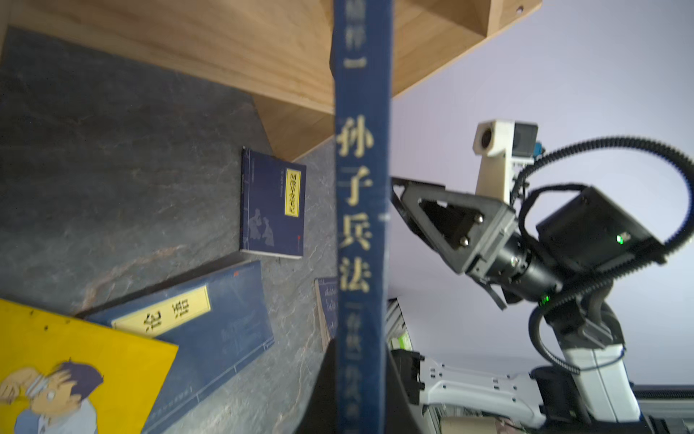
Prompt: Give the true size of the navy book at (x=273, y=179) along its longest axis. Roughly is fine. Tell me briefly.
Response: 185 millimetres end to end.

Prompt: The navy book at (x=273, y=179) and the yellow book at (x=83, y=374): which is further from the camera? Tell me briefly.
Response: I think the navy book.

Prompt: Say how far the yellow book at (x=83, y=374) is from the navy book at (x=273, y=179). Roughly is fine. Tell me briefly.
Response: Just about 340 millimetres.

